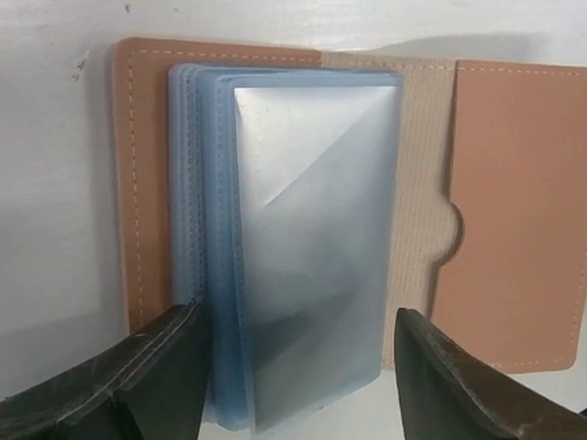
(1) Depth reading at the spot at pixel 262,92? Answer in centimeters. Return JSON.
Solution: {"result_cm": 14.1}
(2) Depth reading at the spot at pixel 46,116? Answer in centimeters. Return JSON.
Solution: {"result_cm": 13.5}
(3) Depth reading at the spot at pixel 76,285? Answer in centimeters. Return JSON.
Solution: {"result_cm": 14.6}
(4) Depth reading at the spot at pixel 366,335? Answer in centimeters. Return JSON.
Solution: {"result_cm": 17.6}
